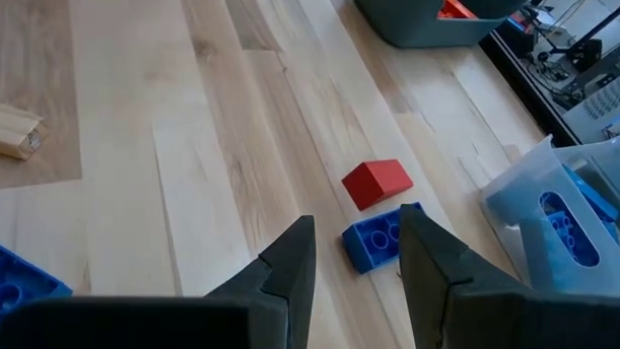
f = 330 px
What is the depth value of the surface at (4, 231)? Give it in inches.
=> Roughly 6.8in
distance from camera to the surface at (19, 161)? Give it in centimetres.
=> Roughly 19.3cm
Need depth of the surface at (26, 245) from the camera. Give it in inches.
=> Roughly 6.8in
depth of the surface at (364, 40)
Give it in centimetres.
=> Roughly 37.8cm
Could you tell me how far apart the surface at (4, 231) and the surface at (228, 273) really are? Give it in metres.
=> Roughly 0.119m
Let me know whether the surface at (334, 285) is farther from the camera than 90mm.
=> Yes
